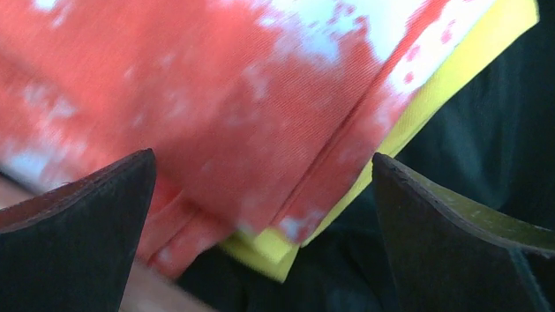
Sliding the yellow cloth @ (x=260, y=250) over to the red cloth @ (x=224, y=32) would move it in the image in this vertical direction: up.
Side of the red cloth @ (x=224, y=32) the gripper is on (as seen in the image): right
